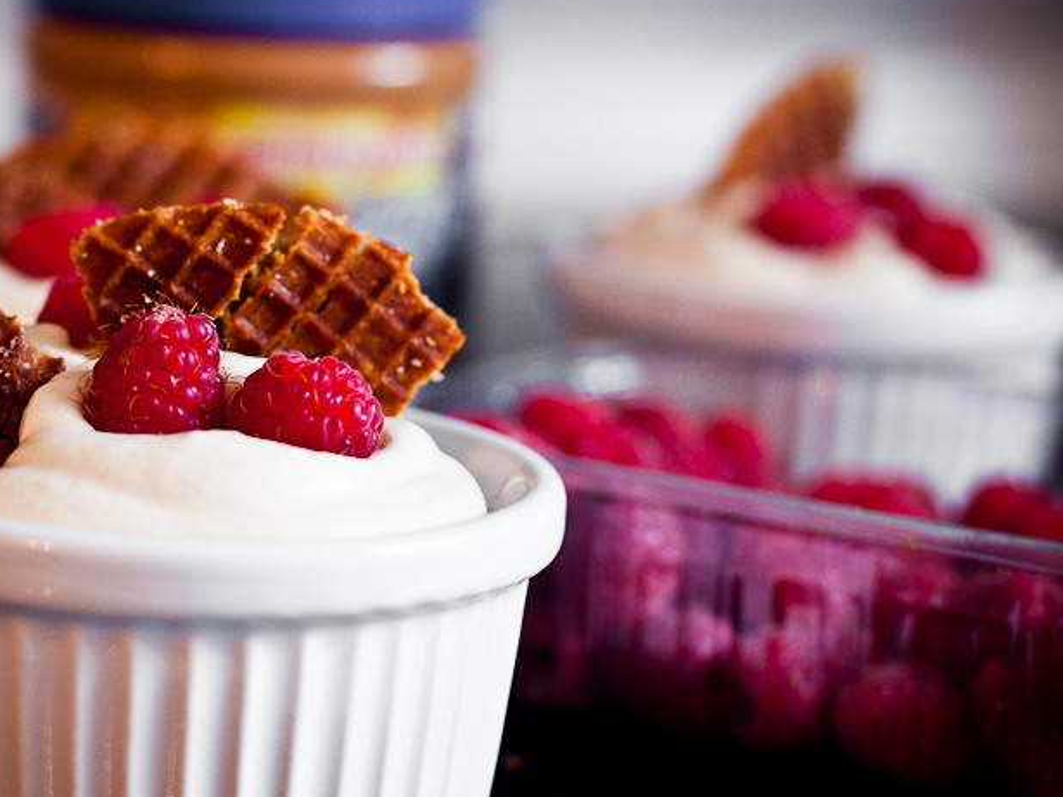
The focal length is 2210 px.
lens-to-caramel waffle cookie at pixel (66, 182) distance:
394 mm
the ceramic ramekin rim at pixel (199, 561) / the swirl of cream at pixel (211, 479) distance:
16 mm
